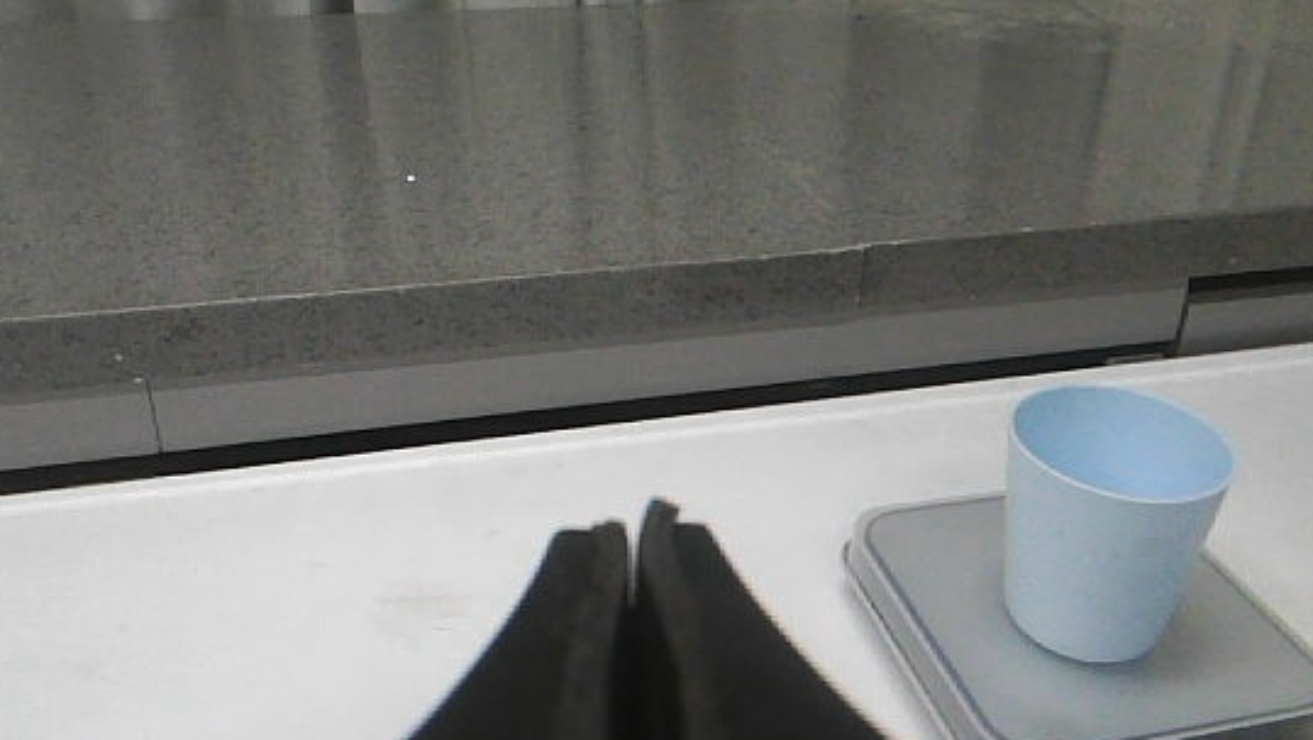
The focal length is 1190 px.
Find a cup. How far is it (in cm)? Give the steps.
Location: (1118, 472)
Opposite edges: (1111, 659), (1123, 388)
Apparent size = sqrt((1123 - 1111)**2 + (659 - 388)**2) = 271 px
Physical size ~ 10.0 cm
Distance = focal length * physical size / apparent size = 1190 * 10.0 / 271 = 43.9 cm
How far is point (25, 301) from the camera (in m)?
0.58
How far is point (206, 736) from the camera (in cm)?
46.3
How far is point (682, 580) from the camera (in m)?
0.11
